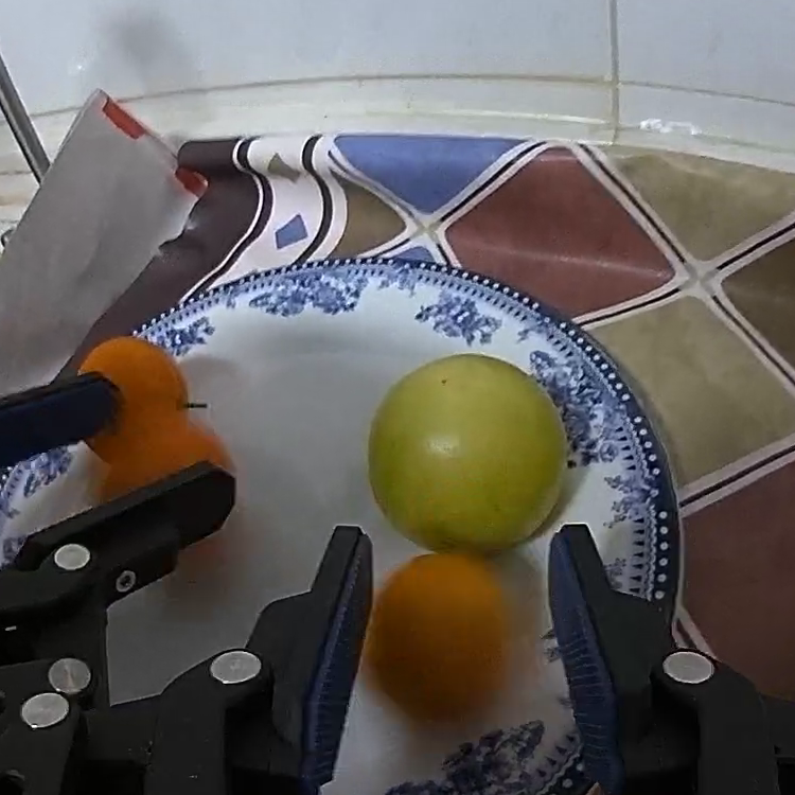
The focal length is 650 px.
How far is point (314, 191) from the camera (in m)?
0.270
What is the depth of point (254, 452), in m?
0.195
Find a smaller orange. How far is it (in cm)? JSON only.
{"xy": [146, 377], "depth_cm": 18.1}
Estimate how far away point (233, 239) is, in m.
0.285
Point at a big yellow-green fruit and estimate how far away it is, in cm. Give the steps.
Pixel: (464, 440)
Edges: (368, 453), (566, 453)
Size in pixels = 566 - 368 = 198 px
Real size ≈ 4.6 cm
Depth = focal length · real size / size in pixels = 650 · 4.6 / 198 = 15.1 cm
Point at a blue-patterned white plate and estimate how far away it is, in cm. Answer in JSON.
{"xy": [294, 353], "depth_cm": 22.0}
